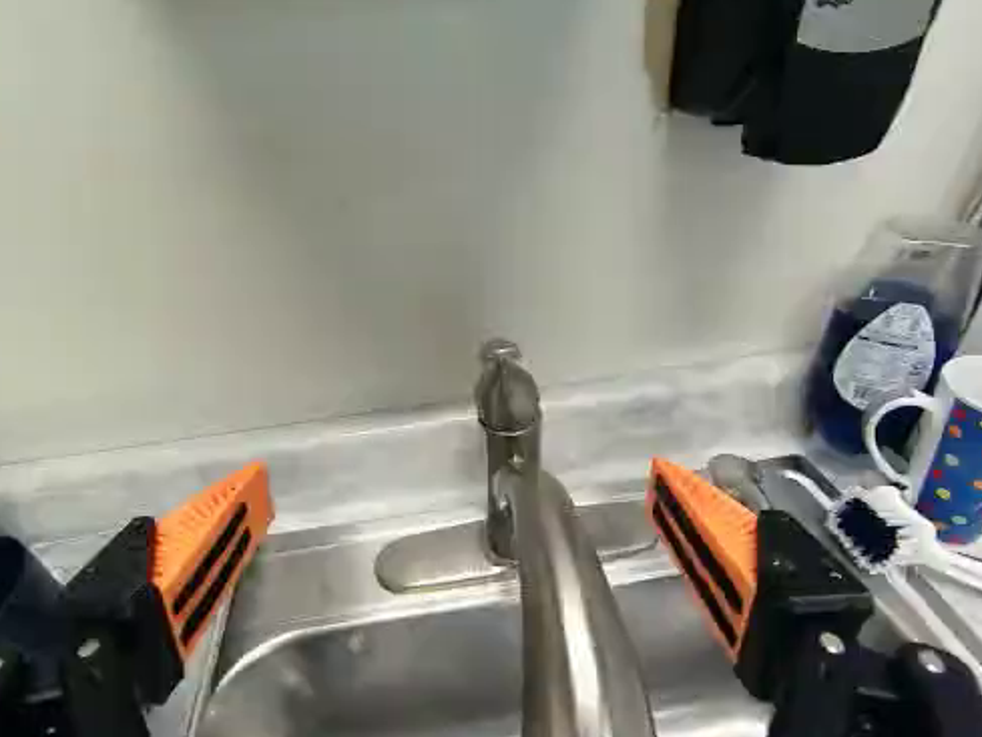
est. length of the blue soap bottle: 215 millimeters.
